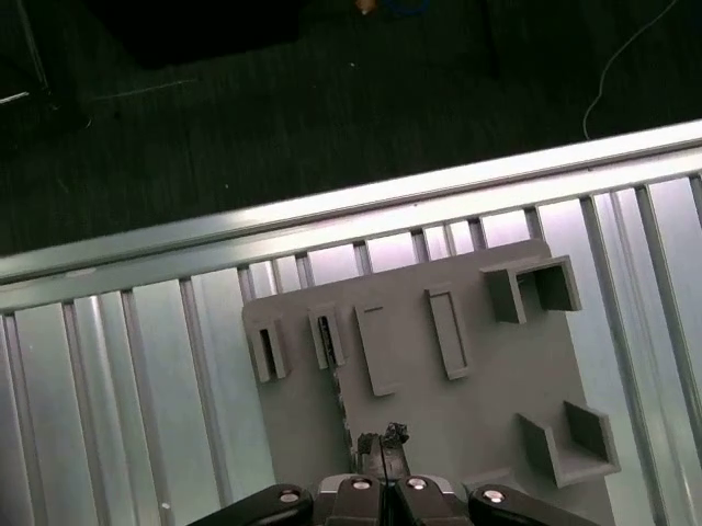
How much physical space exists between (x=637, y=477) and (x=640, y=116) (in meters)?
1.173

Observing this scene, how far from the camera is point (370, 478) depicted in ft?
0.398

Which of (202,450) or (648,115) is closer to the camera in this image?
(202,450)

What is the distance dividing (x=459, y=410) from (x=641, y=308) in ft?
0.472

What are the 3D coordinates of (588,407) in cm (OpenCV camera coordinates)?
(14.5, 8.4, 26.1)

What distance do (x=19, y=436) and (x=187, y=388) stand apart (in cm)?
11.3

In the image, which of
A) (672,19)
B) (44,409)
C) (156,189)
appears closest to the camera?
(44,409)

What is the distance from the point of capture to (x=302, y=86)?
3.655 ft

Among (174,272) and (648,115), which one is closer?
(174,272)

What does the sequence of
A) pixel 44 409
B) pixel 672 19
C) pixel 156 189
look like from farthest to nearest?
pixel 672 19 → pixel 156 189 → pixel 44 409

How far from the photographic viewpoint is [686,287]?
29.5cm

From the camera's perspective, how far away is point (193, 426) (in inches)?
11.18

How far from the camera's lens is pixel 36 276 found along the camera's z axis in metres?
0.289

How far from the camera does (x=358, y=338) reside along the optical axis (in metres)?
0.281

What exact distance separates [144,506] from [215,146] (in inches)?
37.98

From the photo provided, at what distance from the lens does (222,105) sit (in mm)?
1105

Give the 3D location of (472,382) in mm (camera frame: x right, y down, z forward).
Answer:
(80, 74, 282)

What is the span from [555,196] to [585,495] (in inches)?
7.83

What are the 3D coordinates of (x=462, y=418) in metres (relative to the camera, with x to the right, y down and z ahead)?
(0.073, 0.097, 0.280)

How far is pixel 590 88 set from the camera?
114.5cm

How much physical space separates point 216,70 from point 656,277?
1.112 m

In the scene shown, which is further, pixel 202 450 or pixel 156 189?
pixel 156 189

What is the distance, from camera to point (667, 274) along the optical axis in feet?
0.968
